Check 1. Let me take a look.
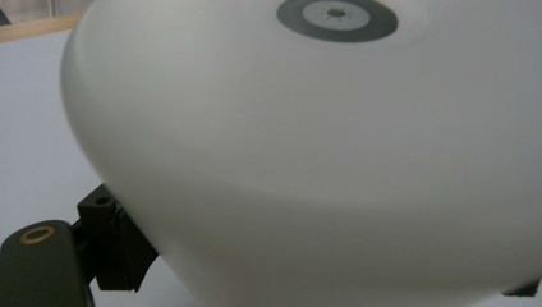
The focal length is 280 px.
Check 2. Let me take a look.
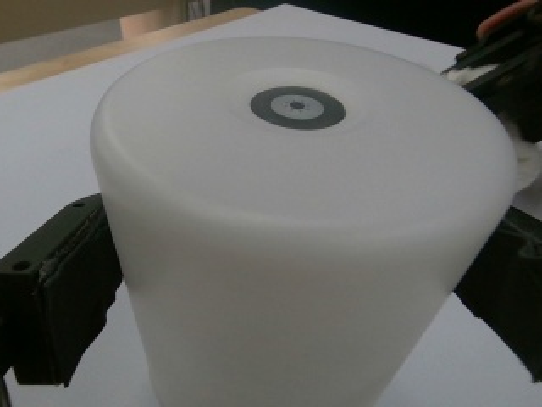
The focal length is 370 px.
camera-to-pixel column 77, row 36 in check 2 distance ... 178 cm.
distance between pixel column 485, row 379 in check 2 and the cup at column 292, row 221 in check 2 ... 16 cm.
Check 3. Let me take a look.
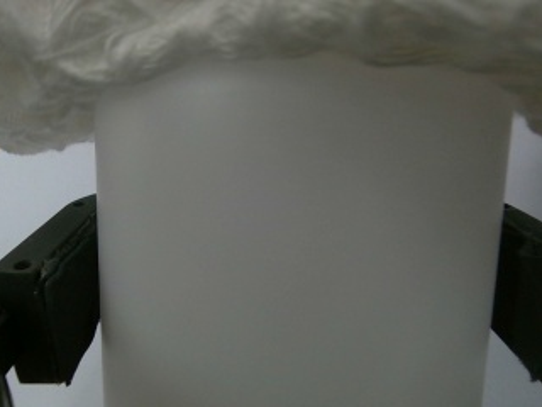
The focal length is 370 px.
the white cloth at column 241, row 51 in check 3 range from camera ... 6 cm.
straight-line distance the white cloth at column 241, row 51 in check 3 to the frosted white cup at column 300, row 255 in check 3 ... 3 cm.
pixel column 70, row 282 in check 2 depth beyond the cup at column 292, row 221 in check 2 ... 2 cm.
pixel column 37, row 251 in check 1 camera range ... 6 cm.
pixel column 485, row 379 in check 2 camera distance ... 16 cm.
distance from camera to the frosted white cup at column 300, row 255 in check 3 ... 6 cm.
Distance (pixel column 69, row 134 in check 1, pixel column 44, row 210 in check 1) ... 6 cm.
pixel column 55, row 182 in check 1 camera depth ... 18 cm.
